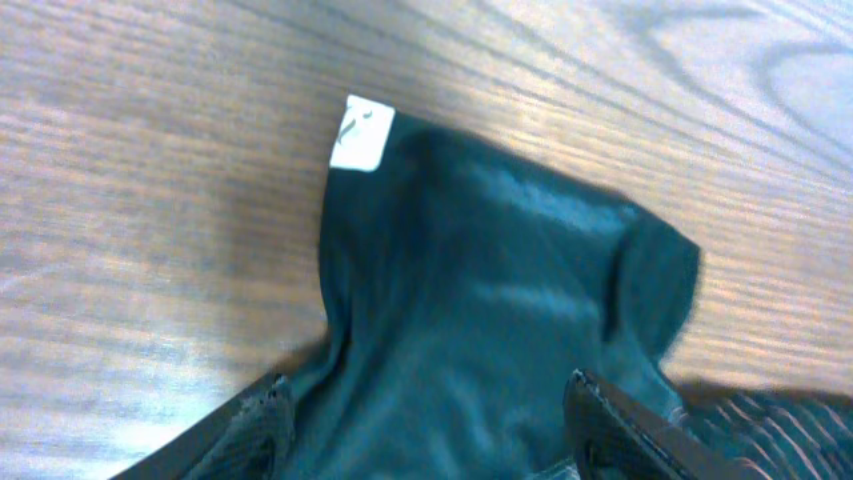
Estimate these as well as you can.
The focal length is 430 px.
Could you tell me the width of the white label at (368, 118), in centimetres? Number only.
1.9

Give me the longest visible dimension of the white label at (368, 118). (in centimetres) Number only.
3.0

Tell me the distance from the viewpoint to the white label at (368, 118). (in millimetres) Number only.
179

